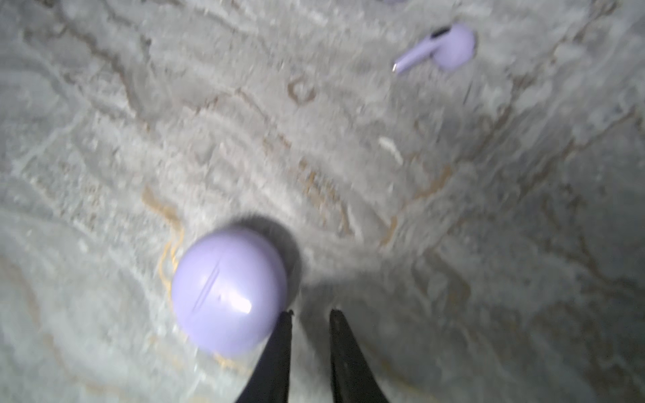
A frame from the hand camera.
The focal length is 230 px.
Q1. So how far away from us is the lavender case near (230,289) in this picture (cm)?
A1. 8.2 cm

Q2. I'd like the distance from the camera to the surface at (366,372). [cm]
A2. 6.3 cm

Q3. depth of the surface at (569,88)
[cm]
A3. 9.7 cm

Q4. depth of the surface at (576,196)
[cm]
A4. 9.5 cm

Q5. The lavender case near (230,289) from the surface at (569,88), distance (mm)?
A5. 161 mm

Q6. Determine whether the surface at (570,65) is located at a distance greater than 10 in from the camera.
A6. no

